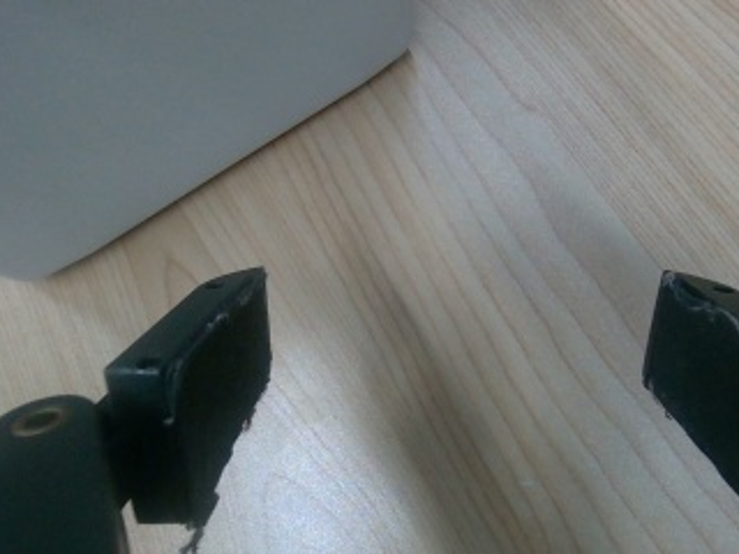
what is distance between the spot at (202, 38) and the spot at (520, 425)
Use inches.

I'd say 5.1 inches.

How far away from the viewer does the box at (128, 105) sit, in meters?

0.125 meters, roughly.

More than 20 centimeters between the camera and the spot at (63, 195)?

no

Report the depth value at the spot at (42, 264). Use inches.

About 6.2 inches from the camera.

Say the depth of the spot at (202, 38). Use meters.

It's roughly 0.120 meters from the lens.

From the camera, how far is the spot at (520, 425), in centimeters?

It's about 14.1 centimeters away.

